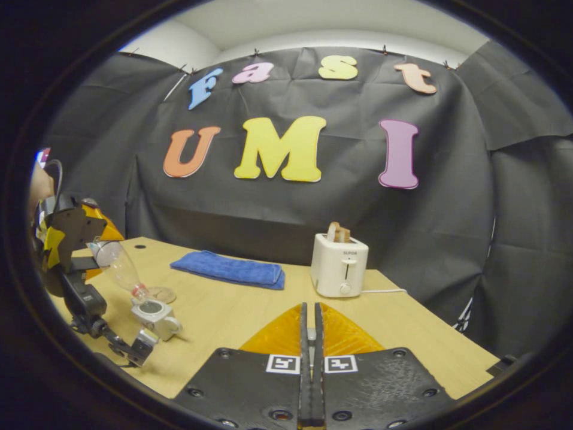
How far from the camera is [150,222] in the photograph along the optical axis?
2.894 ft

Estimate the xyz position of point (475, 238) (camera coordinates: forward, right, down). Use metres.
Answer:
(0.460, 0.718, 0.098)

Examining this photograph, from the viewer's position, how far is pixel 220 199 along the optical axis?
0.778 meters

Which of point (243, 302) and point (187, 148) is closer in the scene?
point (243, 302)

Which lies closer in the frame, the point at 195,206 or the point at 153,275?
the point at 153,275

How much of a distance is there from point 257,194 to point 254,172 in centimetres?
10.9

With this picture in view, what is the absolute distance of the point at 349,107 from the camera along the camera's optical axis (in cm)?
67.2

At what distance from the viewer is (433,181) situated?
553 millimetres

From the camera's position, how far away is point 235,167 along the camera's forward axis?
0.779 metres

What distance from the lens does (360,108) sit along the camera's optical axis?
657mm

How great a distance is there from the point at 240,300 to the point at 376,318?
0.321 meters

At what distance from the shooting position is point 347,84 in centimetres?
68.0

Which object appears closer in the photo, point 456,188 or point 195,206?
point 456,188

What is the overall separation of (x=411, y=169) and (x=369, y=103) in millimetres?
388

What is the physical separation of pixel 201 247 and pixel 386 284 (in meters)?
0.772

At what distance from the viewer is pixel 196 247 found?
0.811 m

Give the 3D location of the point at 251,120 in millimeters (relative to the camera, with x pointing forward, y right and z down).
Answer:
(780, -175, -494)

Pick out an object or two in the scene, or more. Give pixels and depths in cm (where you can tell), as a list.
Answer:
- bottle (116, 263)
- table (406, 335): 24.8 cm
- blue cloth (227, 269): 55.9 cm
- white toaster (340, 266): 44.4 cm
- teapot (155, 315)
